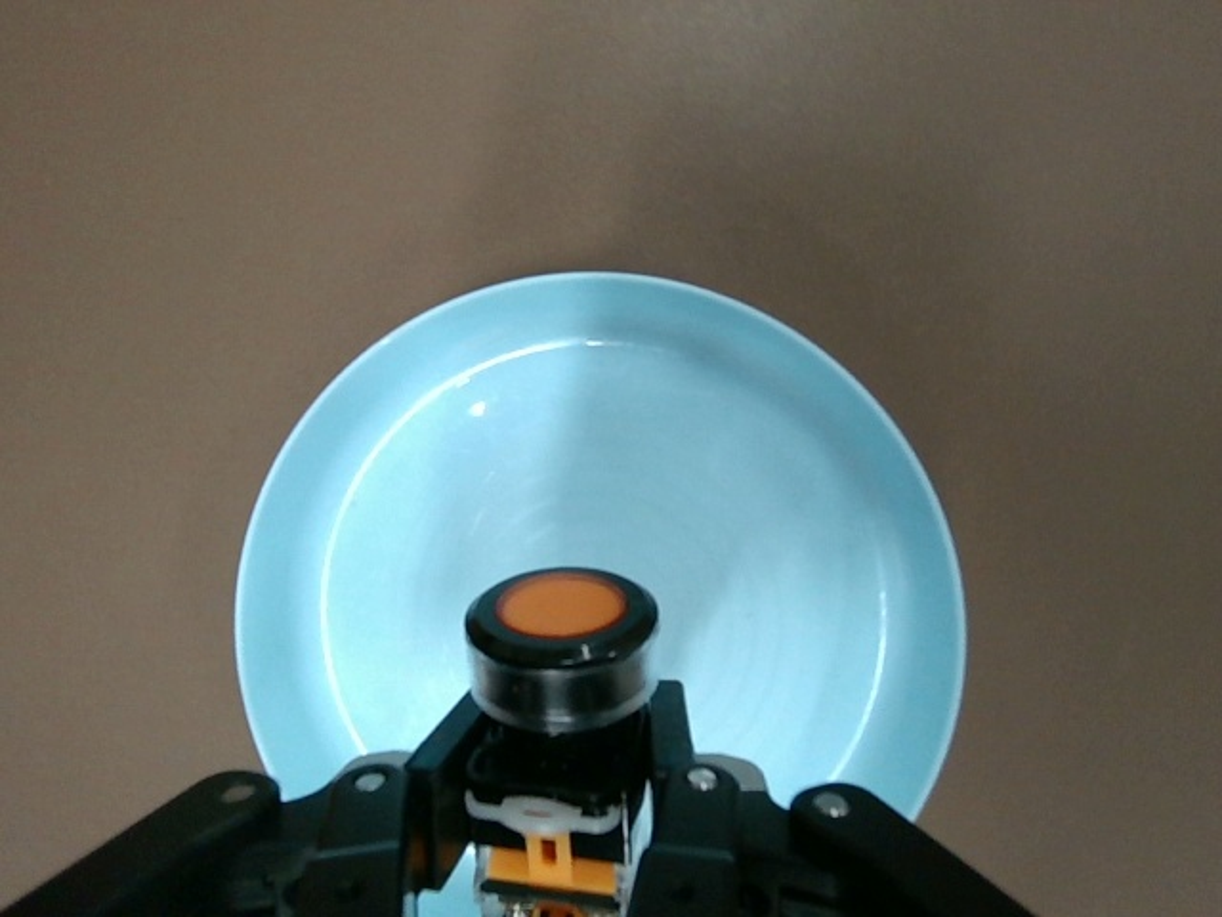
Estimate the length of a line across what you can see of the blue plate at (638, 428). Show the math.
Actual size ≈ 17.7 cm
Edges: (251, 528), (953, 550)
Size in the image = √((953 - 251)² + (550 - 528)²) = 702 px
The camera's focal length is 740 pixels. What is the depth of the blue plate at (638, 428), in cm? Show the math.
Distance = focal length · actual size / size in the image = 740 · 17.7 / 702 = 18.7 cm
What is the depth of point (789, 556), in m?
0.197
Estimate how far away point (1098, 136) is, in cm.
19.0
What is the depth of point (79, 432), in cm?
21.1
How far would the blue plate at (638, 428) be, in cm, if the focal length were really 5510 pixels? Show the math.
Distance = focal length · actual size / size in the image = 5510 · 17.7 / 702 = 138.9 cm
